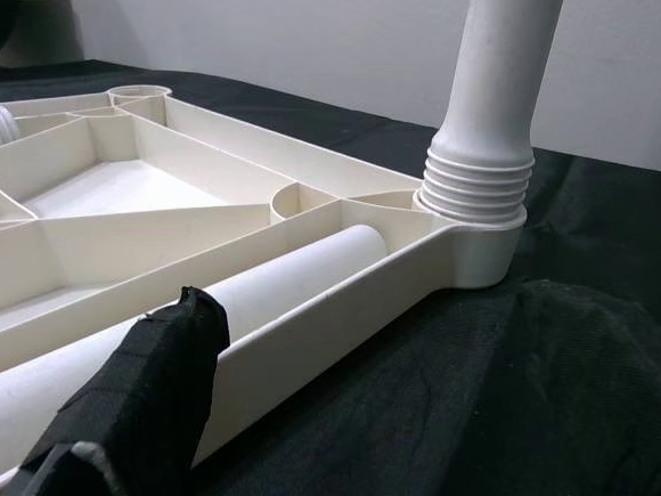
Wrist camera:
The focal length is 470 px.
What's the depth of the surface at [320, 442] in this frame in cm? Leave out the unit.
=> 14.2
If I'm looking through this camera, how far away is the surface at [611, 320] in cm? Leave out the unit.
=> 7.3
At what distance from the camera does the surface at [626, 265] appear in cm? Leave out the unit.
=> 25.7
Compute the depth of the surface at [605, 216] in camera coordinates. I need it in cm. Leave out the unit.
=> 31.9
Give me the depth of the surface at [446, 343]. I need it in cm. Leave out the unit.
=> 18.5
